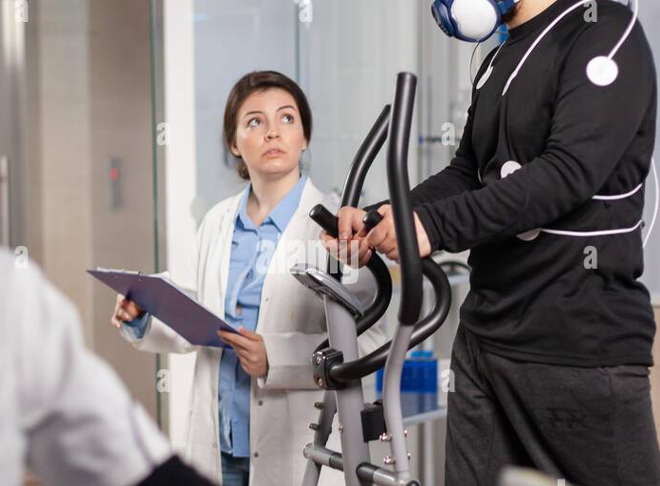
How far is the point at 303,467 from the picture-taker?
2.40 meters

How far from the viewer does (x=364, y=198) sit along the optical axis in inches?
149

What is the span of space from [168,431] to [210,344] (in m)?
0.86

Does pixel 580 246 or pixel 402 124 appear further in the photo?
pixel 580 246

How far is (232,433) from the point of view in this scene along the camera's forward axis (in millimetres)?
2439

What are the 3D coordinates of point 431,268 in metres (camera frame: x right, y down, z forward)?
(0.15, 0.04, 1.89)

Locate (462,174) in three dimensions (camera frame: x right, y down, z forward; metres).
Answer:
(0.21, -0.11, 2.10)

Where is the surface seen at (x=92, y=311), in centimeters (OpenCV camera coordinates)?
(-79, 23, 437)

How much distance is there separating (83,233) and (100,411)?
370 cm

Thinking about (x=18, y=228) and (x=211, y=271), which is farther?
(x=18, y=228)

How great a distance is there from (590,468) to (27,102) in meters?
2.90

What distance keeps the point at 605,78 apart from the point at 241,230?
2.82 ft

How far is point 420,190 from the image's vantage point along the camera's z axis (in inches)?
80.3

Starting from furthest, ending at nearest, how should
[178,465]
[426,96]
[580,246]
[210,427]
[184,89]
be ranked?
[426,96]
[184,89]
[210,427]
[580,246]
[178,465]

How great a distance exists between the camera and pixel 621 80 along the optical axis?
6.14 ft

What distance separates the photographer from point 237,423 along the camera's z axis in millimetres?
2422

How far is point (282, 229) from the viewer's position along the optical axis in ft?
7.93

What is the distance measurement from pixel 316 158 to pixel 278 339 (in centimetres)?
142

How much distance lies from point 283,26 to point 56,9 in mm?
1094

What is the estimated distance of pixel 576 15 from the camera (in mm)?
1934

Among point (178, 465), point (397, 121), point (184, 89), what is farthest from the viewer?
point (184, 89)

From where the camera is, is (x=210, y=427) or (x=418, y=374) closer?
(x=210, y=427)

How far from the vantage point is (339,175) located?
3.76 meters
